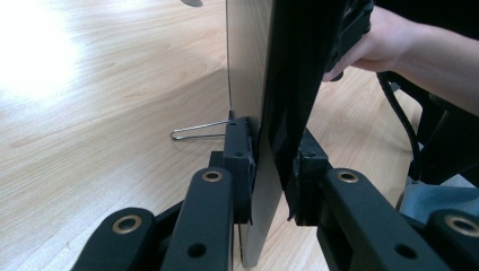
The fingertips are 154 millimeters off the work surface.
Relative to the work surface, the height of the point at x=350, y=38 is 162 millimeters.
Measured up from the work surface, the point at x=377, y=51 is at 150 millimeters.
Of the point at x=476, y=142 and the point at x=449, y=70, the point at x=476, y=142 is lower.
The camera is 234 millimeters above the work surface.
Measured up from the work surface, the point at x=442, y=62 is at 157 millimeters.
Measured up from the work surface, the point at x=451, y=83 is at 142 millimeters.
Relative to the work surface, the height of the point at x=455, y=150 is 34 millimeters.
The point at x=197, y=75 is 0 millimeters above the work surface.
